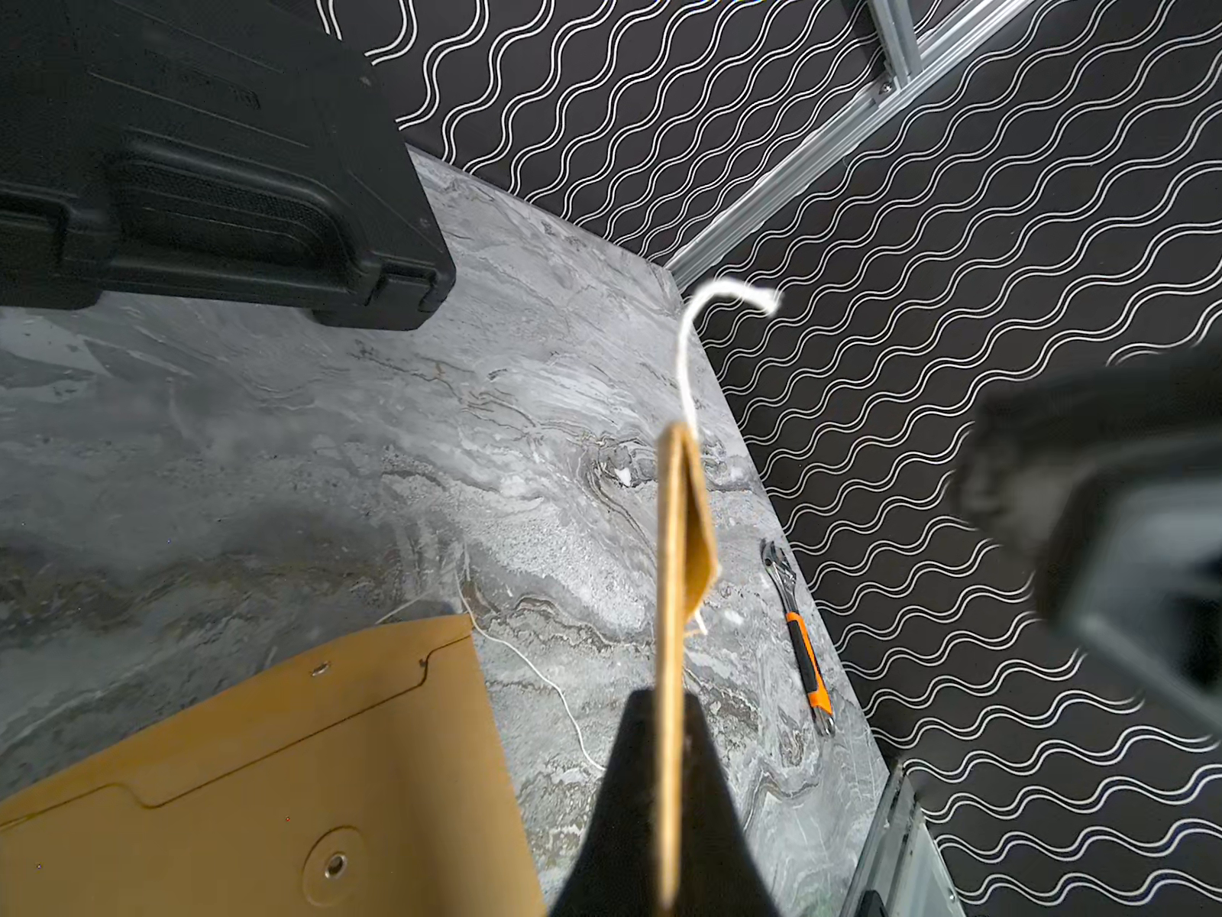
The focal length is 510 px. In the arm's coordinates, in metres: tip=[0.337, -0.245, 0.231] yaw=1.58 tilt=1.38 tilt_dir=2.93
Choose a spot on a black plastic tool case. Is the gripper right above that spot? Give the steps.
Black plastic tool case: at (174, 141)
Where the gripper would land: (247, 866)
Offset right in the picture ≈ -0.168 m
Offset up in the picture ≈ 0.207 m
Picture right, in the arm's axes = (cos(yaw), sin(yaw)) = (cos(1.58), sin(1.58)) = (-0.009, 1.000)
Picture up, in the arm's axes = (-sin(yaw), cos(yaw)) = (-1.000, -0.009)
Move = offset right × picture right + offset up × picture up = -0.168 × (-0.009, 1.000) + 0.207 × (-1.000, -0.009) = (-0.205, -0.170) m
Goal = tip + move = (0.337, -0.245) + (-0.205, -0.170) = (0.132, -0.415) m
Length of the move = √((-0.205)² + (-0.170)²) = 0.266 m
Lined up (within 0.02 m)? 0.266 ≥ 0.02, so no
